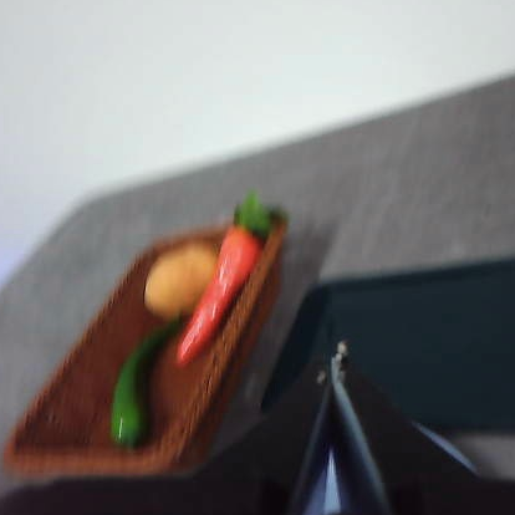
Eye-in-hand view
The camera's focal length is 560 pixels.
forward TCP travel left to the pepper at pixel (129, 401) = 31 cm
wrist-cam fingertip alignment to the pepper at pixel (129, 401) = 18 cm to the left and 22 cm down
the black tray at pixel (509, 345) left-right relation to gripper = Right
jaw tips to the black tray at pixel (509, 345) forward along the tool axis = 25 cm
